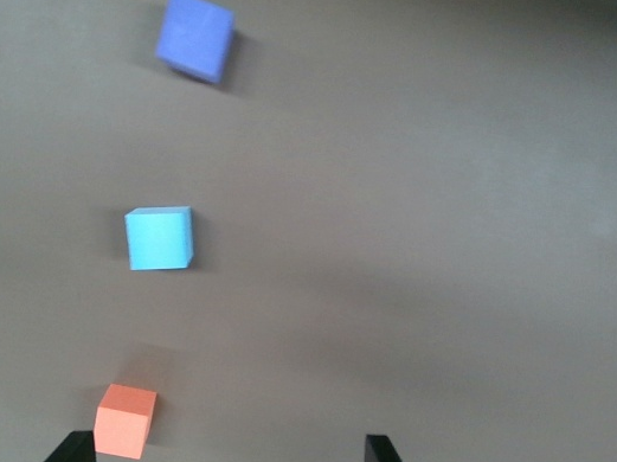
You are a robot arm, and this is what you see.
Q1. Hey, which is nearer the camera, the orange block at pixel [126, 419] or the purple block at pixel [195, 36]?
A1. The purple block is nearer.

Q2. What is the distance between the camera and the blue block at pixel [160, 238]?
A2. 48.9 cm from the camera.

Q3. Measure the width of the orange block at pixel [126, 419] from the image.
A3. roughly 6.6 cm

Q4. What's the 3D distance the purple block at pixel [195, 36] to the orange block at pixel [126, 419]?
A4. I get 43.2 cm.

